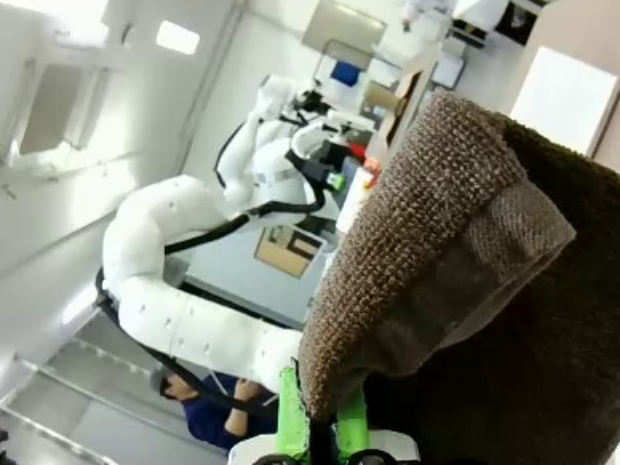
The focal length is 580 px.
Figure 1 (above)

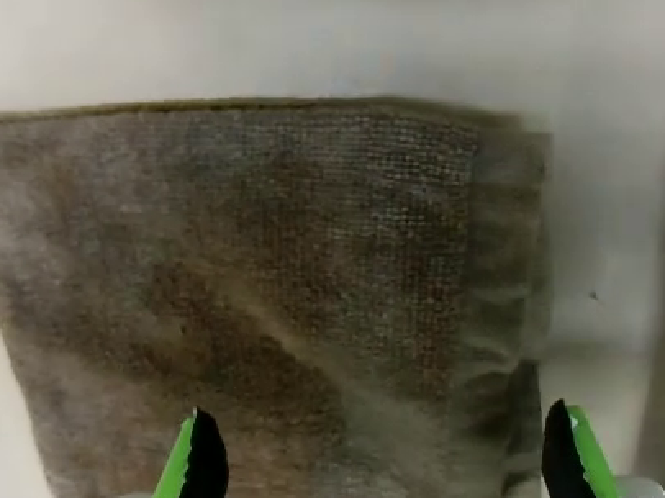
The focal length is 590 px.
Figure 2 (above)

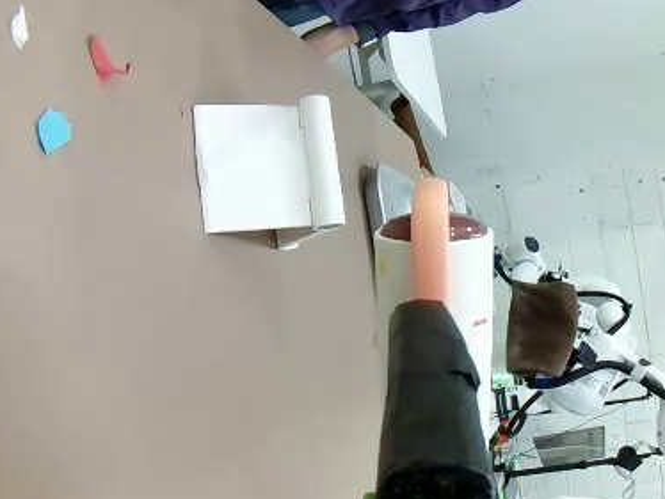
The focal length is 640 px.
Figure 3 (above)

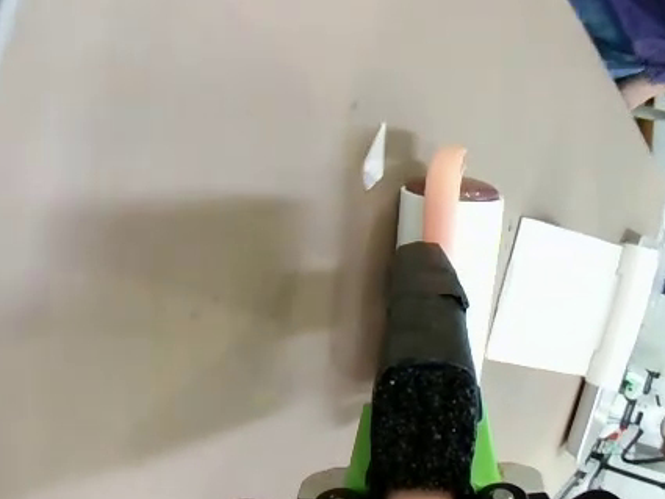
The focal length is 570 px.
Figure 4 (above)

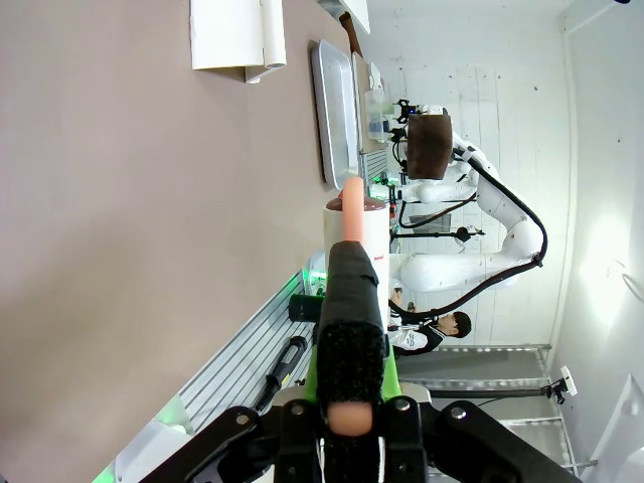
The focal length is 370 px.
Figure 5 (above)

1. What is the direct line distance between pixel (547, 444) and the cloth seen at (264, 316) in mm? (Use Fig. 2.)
About 78 mm.
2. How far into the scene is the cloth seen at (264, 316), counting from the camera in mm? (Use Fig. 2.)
152 mm, roughly.
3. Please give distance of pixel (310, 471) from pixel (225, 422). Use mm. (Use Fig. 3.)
Somewhere around 155 mm.
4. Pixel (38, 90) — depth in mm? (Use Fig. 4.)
That's 120 mm.
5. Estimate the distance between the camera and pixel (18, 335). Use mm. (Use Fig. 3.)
It's 293 mm away.
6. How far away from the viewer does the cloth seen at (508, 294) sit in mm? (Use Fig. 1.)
119 mm.
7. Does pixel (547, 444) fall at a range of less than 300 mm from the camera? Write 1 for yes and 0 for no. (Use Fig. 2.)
1
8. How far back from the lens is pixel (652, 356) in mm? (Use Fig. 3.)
Somewhere near 3560 mm.
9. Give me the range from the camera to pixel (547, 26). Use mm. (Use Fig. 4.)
337 mm.
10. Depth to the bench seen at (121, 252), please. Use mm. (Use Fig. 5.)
287 mm, roughly.
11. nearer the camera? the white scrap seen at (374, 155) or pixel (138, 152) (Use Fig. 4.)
pixel (138, 152)
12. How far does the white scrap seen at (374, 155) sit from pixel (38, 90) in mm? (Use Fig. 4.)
That's roughly 139 mm.
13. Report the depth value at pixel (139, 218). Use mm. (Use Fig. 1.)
About 1013 mm from the camera.
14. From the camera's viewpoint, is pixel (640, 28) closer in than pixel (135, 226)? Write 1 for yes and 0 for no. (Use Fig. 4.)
0
